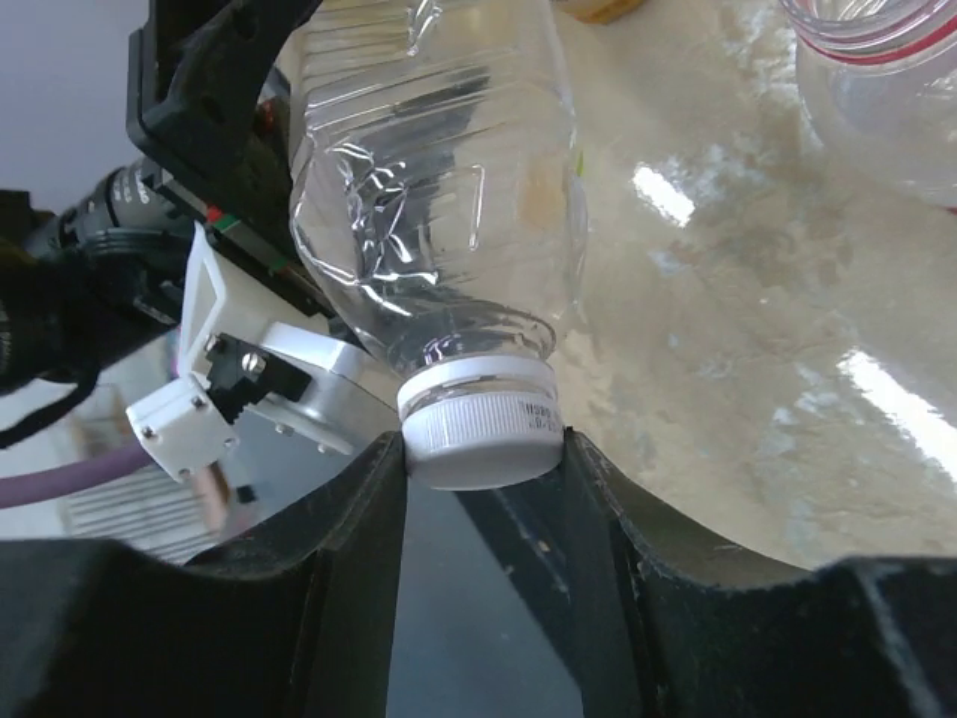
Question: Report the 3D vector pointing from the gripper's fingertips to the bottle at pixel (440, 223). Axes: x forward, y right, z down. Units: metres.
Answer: (-0.014, -0.010, -0.051)

